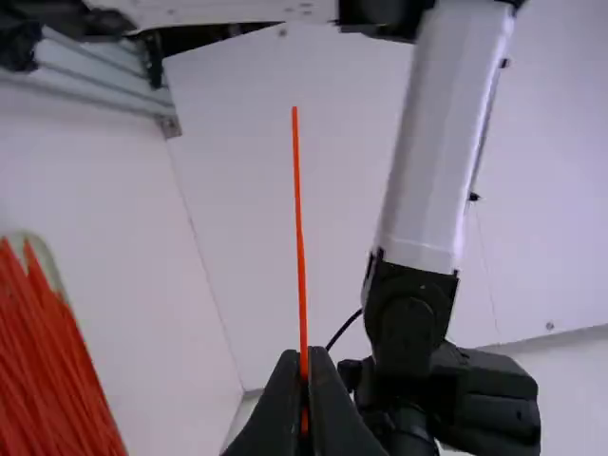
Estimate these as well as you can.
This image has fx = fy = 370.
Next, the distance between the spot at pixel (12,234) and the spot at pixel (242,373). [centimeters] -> 62.8 cm
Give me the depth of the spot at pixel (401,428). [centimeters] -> 23.1 cm
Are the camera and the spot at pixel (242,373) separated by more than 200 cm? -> nope
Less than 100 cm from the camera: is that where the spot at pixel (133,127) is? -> yep
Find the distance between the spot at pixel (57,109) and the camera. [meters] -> 0.483 m
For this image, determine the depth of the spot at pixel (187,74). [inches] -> 29.8 in
